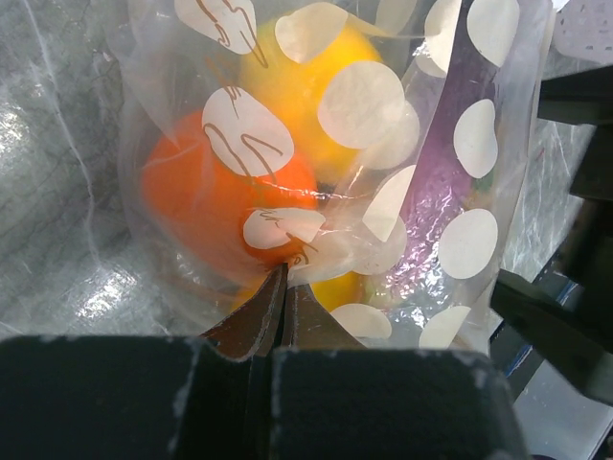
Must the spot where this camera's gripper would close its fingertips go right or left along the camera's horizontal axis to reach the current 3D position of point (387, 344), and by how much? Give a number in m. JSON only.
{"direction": "right", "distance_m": 0.041}

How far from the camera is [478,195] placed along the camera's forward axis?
16.0 centimetres

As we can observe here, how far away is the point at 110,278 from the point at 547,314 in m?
0.203

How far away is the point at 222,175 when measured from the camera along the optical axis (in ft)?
0.482

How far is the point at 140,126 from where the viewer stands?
16.8cm

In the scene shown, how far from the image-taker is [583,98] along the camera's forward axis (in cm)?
16.7

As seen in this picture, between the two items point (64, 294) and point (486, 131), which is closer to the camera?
point (486, 131)

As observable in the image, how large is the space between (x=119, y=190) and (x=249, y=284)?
0.247 feet

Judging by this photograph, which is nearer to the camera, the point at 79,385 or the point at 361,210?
the point at 79,385

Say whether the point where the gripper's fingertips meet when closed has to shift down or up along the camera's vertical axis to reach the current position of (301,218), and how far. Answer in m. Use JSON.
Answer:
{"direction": "up", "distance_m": 0.023}

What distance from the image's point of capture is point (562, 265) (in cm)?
20.8

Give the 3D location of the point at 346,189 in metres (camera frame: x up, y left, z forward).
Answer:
(0.017, -0.016, 0.146)

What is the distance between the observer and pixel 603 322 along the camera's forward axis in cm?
16.1

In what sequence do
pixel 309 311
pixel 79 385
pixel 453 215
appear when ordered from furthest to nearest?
pixel 453 215
pixel 309 311
pixel 79 385

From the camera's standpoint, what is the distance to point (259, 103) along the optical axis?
141 millimetres

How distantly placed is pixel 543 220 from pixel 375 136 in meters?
0.329

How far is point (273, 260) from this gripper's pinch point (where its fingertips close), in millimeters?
10

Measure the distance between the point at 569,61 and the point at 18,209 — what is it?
1.398 ft

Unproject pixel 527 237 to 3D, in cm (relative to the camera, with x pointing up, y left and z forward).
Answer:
(-0.5, -22.4, 37.6)

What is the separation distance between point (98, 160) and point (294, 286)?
0.110 m

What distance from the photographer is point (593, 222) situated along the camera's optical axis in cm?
19.9

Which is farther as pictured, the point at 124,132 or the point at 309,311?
the point at 124,132

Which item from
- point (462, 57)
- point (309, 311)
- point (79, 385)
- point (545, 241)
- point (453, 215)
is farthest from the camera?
point (545, 241)

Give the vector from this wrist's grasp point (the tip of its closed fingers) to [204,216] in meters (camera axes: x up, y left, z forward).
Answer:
(0.024, 0.035, 0.005)

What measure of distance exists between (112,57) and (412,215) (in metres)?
0.143

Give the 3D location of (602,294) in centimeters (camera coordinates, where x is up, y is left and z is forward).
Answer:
(-2.8, -13.4, 16.6)

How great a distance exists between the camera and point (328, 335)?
82mm
